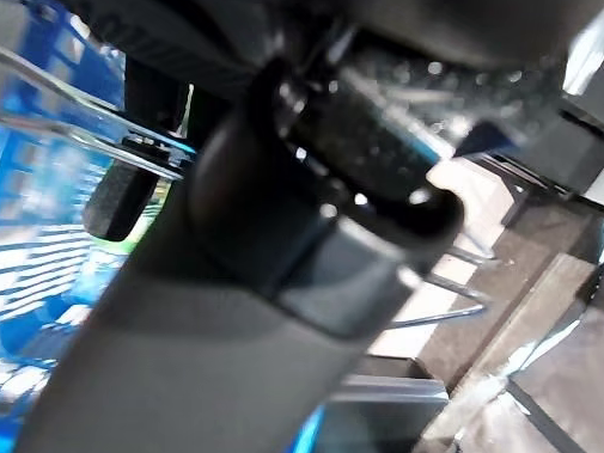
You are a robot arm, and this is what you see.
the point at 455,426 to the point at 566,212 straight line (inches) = 25.3
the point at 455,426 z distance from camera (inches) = 39.7
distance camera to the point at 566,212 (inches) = 32.4
